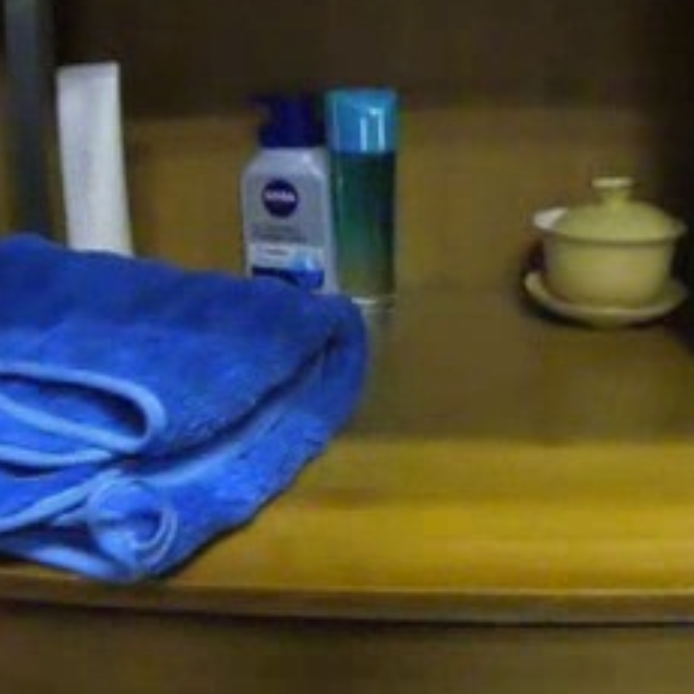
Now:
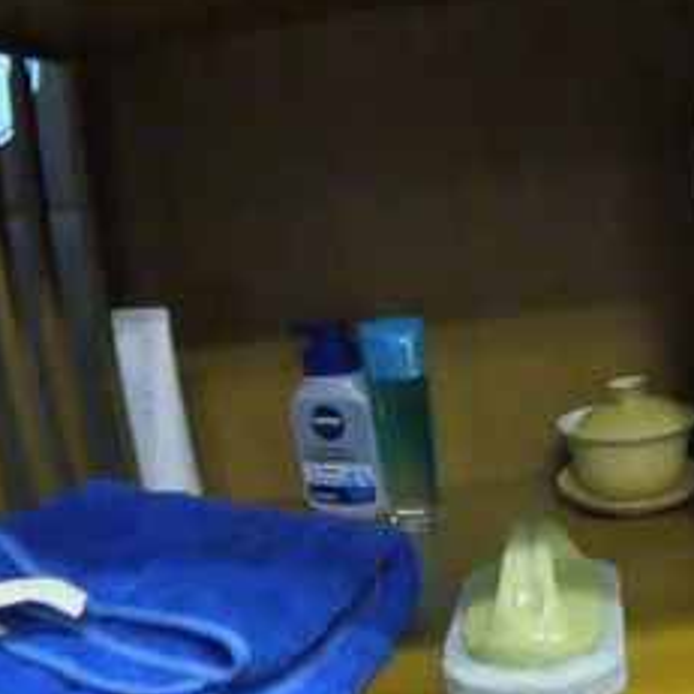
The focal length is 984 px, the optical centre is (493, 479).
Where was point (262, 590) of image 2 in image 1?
[188, 350]
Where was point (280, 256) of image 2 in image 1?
[249, 41]
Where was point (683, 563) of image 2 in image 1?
[657, 378]
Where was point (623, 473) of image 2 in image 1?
[600, 277]
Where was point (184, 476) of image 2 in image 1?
[115, 242]
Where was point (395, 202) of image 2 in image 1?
out of view
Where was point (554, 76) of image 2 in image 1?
out of view
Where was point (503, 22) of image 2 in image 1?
out of view
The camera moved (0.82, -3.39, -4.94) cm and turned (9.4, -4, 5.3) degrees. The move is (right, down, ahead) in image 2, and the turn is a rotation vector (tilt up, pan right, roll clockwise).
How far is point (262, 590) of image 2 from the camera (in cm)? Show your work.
In image 1: (188, 350)
Lens distortion: too large to triangulate
Depth by eye: about 38.6 cm
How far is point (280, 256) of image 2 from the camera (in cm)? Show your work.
In image 1: (249, 41)
Lens distortion: too large to triangulate
Depth by eye: about 61.9 cm
